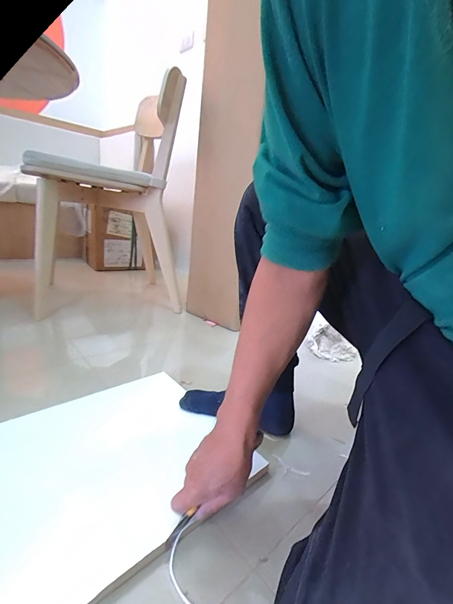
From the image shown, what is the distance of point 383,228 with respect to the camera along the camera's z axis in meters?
0.266

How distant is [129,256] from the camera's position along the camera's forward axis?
65.35 inches

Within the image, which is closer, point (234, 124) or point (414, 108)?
point (414, 108)

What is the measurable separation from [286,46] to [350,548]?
1.306ft

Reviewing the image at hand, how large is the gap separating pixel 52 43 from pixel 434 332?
3.906 ft

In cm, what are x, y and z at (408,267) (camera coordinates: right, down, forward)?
(18.0, -3.5, 29.9)

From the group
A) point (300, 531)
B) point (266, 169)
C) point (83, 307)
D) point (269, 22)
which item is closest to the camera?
point (269, 22)

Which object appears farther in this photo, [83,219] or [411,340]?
[83,219]

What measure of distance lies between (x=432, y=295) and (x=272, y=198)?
0.591ft

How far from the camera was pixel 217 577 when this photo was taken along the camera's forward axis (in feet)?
1.158

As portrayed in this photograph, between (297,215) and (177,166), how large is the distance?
36.25 inches

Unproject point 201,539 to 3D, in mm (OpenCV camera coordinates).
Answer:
(-32, 305, 387)

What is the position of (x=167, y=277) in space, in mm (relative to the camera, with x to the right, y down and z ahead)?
(-224, -91, 1136)

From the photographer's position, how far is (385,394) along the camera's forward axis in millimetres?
309

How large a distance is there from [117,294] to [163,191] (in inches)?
22.52

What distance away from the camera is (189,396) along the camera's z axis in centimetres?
61.3

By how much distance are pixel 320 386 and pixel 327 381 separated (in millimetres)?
28

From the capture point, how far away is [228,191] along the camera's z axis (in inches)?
43.95

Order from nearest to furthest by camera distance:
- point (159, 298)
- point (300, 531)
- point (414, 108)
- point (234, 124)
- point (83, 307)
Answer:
point (414, 108)
point (300, 531)
point (234, 124)
point (83, 307)
point (159, 298)

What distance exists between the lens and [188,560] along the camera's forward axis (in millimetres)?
362

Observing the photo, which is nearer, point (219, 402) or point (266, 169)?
point (266, 169)

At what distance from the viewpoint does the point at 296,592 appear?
0.254 m

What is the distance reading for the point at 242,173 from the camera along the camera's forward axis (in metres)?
1.114
